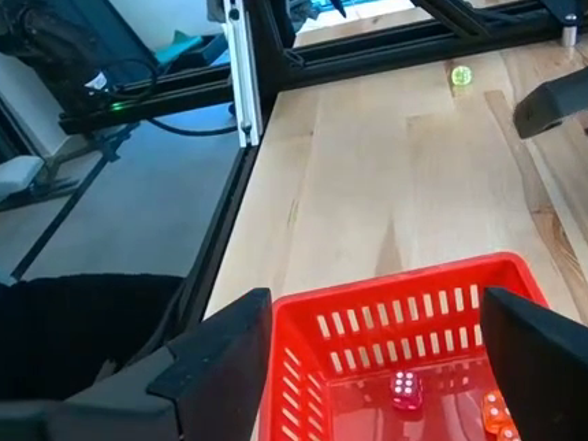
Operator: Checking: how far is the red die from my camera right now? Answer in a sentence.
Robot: The depth of the red die is 8.0 in.
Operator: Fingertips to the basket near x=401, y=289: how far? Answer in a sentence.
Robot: The basket lies roughly 3.6 in from the fingertips.
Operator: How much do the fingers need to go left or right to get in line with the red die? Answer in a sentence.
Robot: Lining my fingers up with the red die takes a sideways move of 0.7 in right.
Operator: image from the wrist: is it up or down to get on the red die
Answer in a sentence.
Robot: In the gripper's camera frame, the direction toward the red die is down.
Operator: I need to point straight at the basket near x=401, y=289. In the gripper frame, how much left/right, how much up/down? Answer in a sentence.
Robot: The alignment correction needed for the basket near x=401, y=289 in the end effector's frame is 0.6 in right and 1.6 in down.
